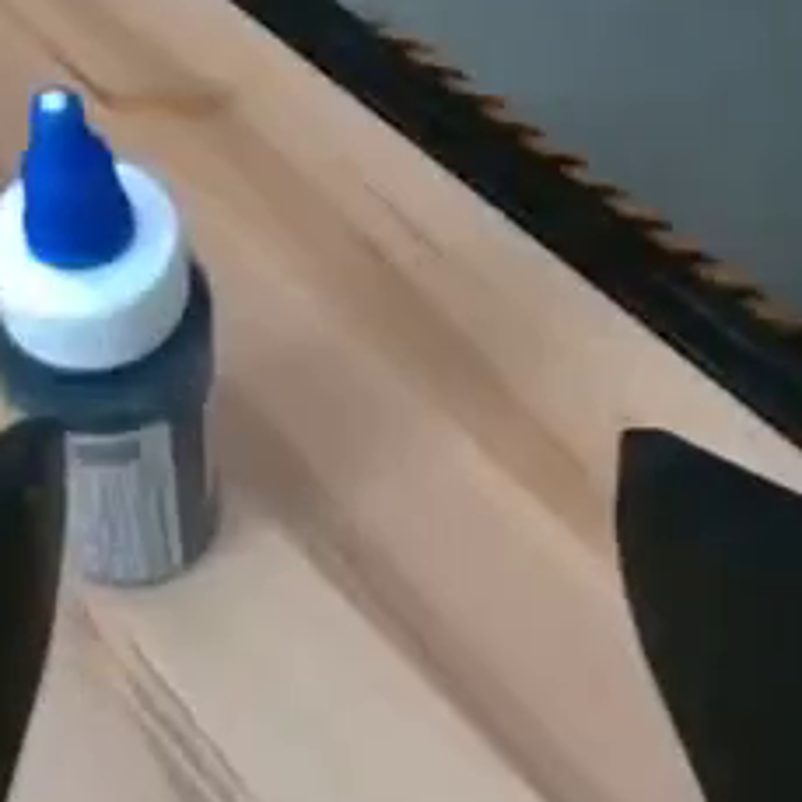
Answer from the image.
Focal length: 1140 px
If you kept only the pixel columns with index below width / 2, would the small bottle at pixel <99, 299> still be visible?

yes

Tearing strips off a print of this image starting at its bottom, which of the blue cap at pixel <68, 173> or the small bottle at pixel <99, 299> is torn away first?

the small bottle

